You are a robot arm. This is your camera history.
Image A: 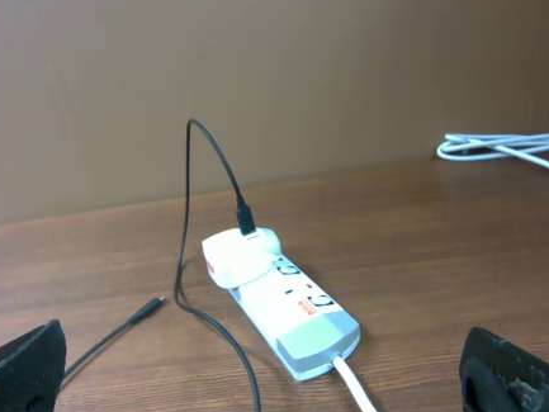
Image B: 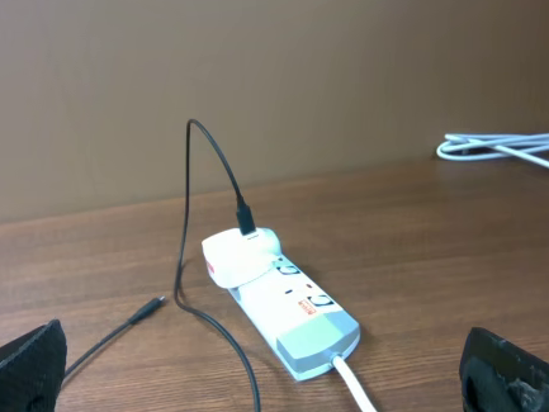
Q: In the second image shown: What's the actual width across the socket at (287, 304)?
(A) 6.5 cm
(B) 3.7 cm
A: A
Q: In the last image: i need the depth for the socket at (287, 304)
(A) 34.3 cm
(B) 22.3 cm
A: A
